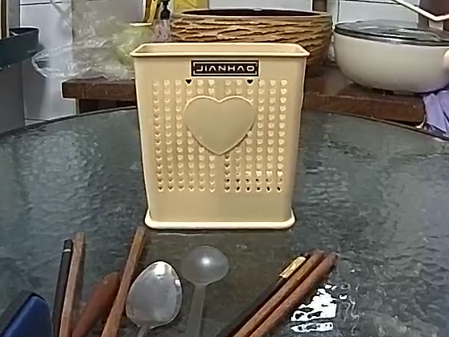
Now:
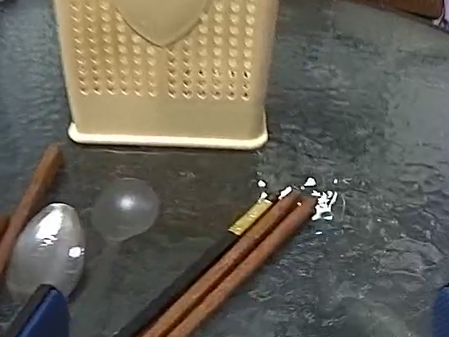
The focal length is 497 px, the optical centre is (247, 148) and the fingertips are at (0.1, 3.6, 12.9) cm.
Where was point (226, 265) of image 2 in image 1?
[279, 297]
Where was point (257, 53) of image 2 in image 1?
[286, 158]
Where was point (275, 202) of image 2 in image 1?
[309, 257]
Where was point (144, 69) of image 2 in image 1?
[206, 172]
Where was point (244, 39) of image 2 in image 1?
[277, 147]
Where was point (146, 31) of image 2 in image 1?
[209, 145]
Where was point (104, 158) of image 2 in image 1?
[175, 238]
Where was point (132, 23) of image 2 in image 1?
[198, 139]
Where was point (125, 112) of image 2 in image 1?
[191, 204]
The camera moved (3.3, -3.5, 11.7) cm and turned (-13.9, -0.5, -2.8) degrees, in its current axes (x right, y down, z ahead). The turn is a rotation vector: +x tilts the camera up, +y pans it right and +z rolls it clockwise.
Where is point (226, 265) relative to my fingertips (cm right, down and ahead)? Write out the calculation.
Match in image 1: (279, 297)
Lens distortion: small
Without the rotation = (279, 297) rotated by (13.9, 0.5, 2.8) degrees = (278, 174)
Disparity in y = 174 - 265 = -91 px
Pixels from centre = 174 - 148 = 26 px
Depth = (focal length * move down - pixels from centre * move ahead) / disparity = (497 * (-3.5) - 26 * 11.7) / (-91) = (-1739.5 - 304.2) / (-91) = -2043.7 / (-91) = 22.5 cm
Right of the camera = (x - centre x) * depth / focal length = (226 - 247) * 22.5 / 497 = -1.0 cm
Down from the camera = (y - centre y) * depth / focal length = (265 - 148) * 22.5 / 497 = 5.3 cm
Offset = (right, down, depth) - fingertips = (-1.0, 5.3, 22.5) - (0.1, 3.6, 12.9) = (-1.1, 1.7, 9.6) cm
Would the fingertips close on that exact spot? no
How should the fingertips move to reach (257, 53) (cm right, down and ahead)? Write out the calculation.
Match in image 1: (286, 158)
Lens distortion: small
Without the rotation = (286, 158) rotated by (13.9, 0.5, 2.8) degrees = (294, 38)
Disparity in x = 294 - 257 = 37 px
Pixels from centre = 294 - 247 = 47 px
Depth = (focal length * move right - pixels from centre * move ahead) / disparity = (497 * 3.3 - 47 * 11.7) / 37 = (1640.1 - 549.9) / 37 = 1090.2 / 37 = 29.5 cm
Right of the camera = (x - centre x) * depth / focal length = (257 - 247) * 29.5 / 497 = 0.6 cm
Down from the camera = (y - centre y) * depth / focal length = (53 - 148) * 29.5 / 497 = -5.6 cm
Offset = (right, down, depth) - fingertips = (0.6, -5.6, 29.5) - (0.1, 3.6, 12.9) = (0.5, -9.2, 16.6) cm
Would the fingertips close on that exact spot? no
